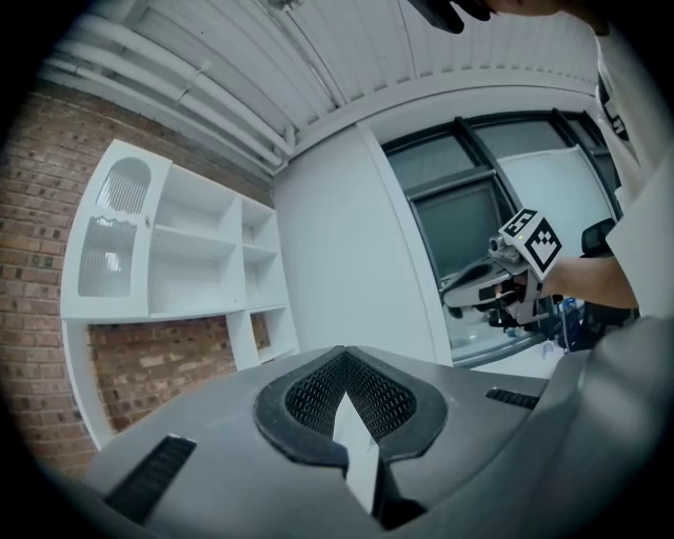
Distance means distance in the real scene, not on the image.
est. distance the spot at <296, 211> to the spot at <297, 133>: 88 cm
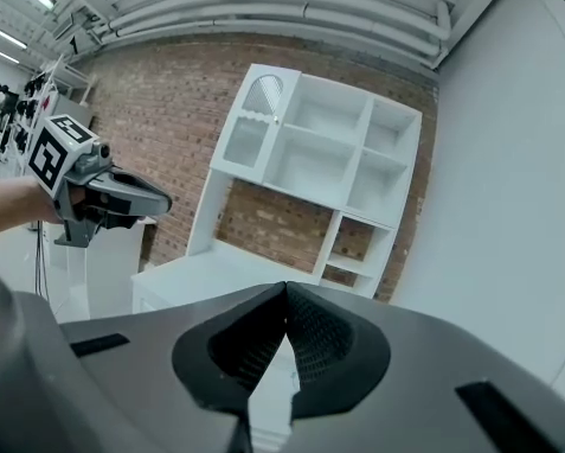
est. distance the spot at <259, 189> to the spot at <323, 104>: 70 cm
